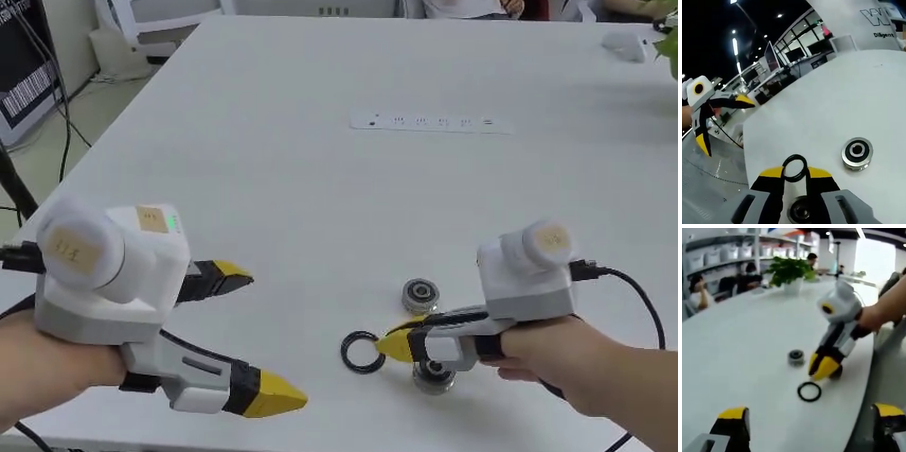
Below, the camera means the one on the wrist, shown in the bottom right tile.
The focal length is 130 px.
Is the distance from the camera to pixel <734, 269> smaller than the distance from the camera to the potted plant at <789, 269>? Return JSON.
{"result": false}
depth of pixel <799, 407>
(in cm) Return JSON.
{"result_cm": 20.6}
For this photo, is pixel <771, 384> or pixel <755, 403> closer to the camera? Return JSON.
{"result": "pixel <755, 403>"}
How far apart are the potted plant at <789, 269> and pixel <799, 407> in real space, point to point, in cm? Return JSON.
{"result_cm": 82.0}
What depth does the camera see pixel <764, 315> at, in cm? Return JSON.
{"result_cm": 58.1}
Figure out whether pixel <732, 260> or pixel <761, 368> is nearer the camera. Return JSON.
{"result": "pixel <761, 368>"}
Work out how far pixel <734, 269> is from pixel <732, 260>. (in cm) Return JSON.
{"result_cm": 60.3}
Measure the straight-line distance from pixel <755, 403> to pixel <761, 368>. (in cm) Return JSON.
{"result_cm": 9.6}
